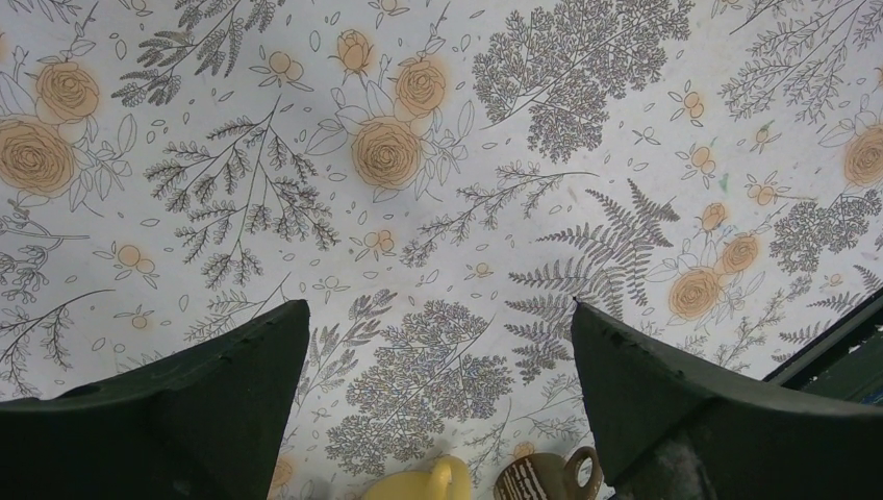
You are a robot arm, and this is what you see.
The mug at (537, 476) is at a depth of 13.0 inches.
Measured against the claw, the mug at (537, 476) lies right.
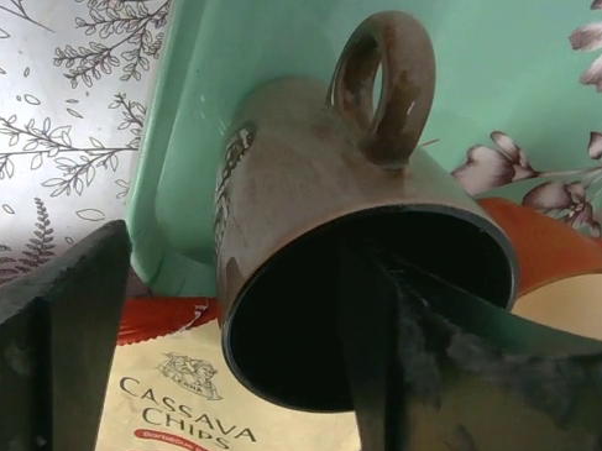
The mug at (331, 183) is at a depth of 4.2 inches.
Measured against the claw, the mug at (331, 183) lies right.
